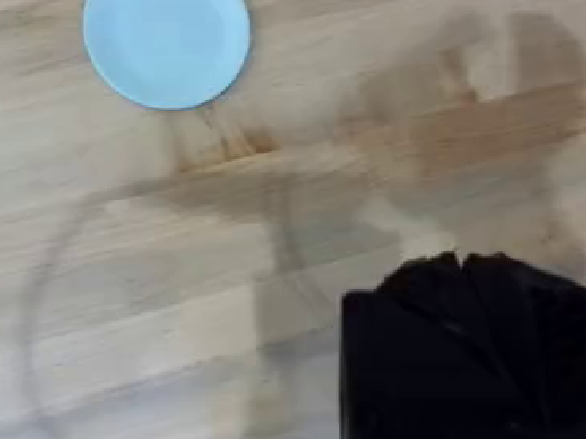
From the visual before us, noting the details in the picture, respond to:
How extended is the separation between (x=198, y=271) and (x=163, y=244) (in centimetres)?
3.2

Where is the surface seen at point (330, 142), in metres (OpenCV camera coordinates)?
(0.029, -0.058, 0.438)

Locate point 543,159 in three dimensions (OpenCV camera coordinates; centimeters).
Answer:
(20.3, -4.8, 45.7)

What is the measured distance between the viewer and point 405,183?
444mm

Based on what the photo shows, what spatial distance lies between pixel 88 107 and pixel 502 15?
1.063 ft

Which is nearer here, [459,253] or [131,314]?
[131,314]

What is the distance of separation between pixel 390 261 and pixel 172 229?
165mm

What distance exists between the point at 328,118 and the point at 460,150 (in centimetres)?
10.8

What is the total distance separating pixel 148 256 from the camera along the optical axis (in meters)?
0.423

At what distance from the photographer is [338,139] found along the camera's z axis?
0.439m

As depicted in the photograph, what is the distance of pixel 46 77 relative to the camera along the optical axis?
418mm

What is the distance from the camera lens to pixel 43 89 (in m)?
0.417

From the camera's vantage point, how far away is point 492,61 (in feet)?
1.487

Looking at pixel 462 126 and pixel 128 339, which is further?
pixel 462 126

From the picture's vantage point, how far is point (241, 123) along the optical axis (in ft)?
1.416

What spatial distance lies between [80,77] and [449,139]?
27.6cm

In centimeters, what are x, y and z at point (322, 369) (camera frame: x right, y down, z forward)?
(2.3, 11.3, 43.5)

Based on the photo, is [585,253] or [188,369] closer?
[188,369]

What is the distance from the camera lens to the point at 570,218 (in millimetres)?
459

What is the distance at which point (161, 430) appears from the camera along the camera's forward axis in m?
0.422

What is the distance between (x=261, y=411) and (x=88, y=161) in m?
0.220
